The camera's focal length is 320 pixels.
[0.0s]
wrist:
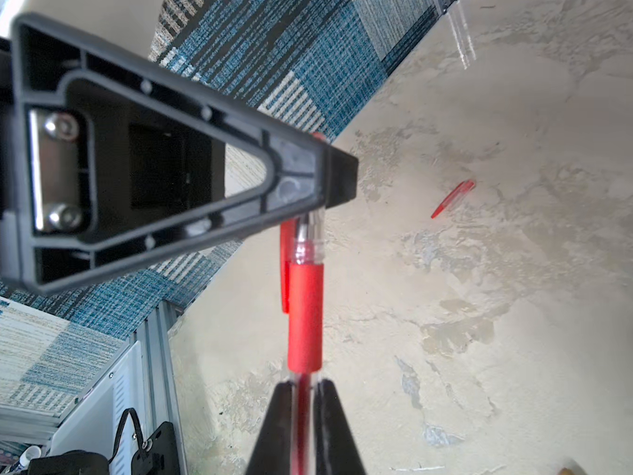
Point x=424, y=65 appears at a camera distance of 18.5 in.
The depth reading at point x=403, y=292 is 12.6 in.
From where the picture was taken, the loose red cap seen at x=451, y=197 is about 13.3 in away.
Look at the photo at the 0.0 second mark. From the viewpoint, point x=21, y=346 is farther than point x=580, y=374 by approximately 10.9 in.
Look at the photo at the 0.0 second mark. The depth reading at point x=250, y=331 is 16.4 in.
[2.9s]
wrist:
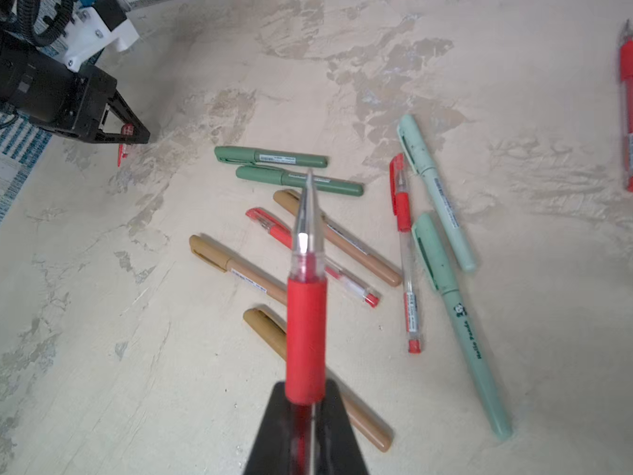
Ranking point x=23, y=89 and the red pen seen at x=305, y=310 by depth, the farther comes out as point x=23, y=89.
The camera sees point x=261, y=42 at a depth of 16.3 in.
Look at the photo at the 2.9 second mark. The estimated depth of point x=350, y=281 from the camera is 10.0 in.
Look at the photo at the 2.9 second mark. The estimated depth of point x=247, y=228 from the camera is 12.3 in.
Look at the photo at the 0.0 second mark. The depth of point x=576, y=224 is 10.3 in.
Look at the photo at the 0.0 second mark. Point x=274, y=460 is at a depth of 2.6 in.
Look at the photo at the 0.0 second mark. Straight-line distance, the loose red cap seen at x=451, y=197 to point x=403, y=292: 4.2 in.
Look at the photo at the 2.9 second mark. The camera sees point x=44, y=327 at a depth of 14.4 in.
